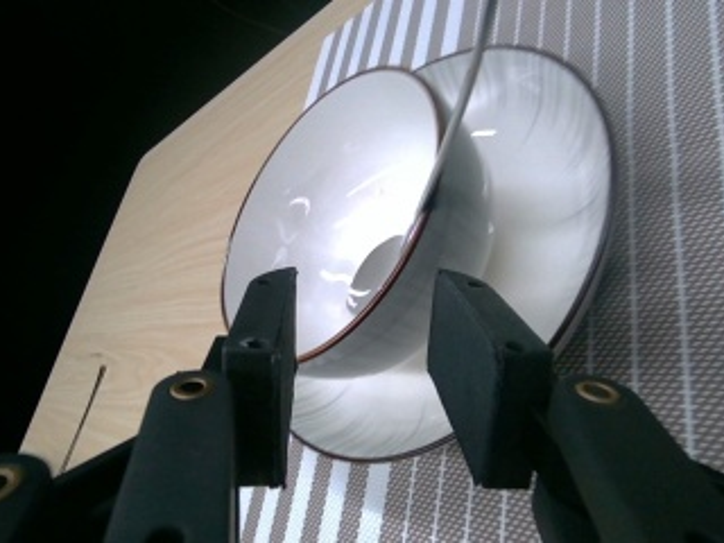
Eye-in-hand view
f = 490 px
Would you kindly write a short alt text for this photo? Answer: A black gripper reaches towards tableware set on a striped mat on a wooden table.
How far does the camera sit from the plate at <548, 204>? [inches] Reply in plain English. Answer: The depth is 7.5 in.
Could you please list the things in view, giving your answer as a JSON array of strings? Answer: ["white bowl with a brown rim", "white plate with a dark rim", "spoon", "grey and white striped placemat", "light wooden table", "black gripper fingers"]
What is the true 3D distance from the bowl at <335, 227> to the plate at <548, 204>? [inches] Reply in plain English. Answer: Roughly 3.5 in.
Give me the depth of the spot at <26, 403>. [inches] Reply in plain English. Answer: It's about 43.3 in away.
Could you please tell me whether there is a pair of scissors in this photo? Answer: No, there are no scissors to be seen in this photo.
